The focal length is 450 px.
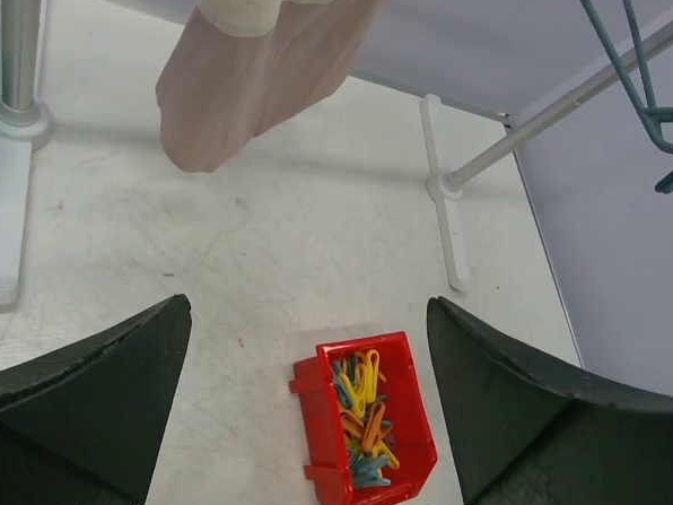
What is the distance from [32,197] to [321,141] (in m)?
0.376

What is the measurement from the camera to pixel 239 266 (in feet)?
1.690

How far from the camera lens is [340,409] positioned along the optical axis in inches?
18.79

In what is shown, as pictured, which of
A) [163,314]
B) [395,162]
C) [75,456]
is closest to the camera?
[75,456]

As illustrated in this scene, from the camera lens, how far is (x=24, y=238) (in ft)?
1.332

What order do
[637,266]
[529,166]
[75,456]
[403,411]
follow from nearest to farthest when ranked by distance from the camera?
[75,456]
[403,411]
[637,266]
[529,166]

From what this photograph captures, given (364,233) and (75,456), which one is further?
(364,233)

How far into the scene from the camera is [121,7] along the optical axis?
0.551 meters

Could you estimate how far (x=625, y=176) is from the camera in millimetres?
829

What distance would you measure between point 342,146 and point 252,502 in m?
0.483

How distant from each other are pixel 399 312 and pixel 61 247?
41.5 centimetres

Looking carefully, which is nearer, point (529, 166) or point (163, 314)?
point (163, 314)

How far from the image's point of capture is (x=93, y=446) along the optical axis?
87 mm

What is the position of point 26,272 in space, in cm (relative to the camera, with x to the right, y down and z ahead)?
(-28.5, 1.9, 39.7)

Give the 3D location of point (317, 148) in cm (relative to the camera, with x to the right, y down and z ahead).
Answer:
(-2.7, -15.1, 64.6)

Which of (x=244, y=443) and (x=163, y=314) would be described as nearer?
(x=163, y=314)

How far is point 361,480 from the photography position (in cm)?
46.3

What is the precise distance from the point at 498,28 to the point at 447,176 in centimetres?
26.7

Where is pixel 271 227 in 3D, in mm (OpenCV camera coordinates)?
(-81, -31, 557)

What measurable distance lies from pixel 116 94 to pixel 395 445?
51.9 centimetres

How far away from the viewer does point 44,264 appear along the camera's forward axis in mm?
407

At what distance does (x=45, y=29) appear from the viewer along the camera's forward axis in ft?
1.592

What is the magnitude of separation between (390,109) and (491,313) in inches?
15.14
